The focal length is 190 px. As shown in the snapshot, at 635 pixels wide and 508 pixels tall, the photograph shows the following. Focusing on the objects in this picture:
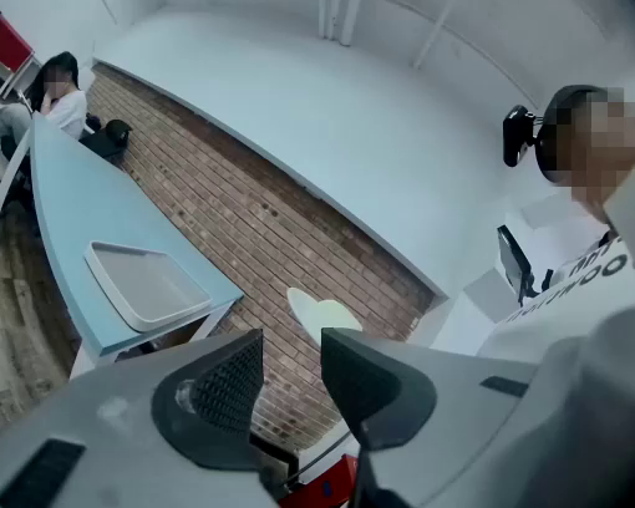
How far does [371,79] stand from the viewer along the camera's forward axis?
1076mm

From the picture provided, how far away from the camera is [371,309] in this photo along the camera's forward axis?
105.4 centimetres

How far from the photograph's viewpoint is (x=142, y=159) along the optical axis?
924 mm

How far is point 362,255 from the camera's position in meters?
1.077

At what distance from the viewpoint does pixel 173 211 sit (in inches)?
36.90

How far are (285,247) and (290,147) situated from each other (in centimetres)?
55.9

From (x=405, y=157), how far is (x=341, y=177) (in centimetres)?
45.0

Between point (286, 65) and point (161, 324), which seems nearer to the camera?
point (161, 324)

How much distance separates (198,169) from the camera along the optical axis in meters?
0.985

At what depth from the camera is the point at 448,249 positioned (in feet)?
3.310

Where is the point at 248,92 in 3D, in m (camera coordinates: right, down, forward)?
(-0.432, -1.073, 0.940)

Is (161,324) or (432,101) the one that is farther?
(432,101)

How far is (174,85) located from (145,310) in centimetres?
173.0

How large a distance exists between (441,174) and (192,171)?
1602 mm

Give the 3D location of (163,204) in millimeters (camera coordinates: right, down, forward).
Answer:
(-962, -300, 929)

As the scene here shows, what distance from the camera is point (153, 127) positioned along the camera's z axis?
0.956 meters
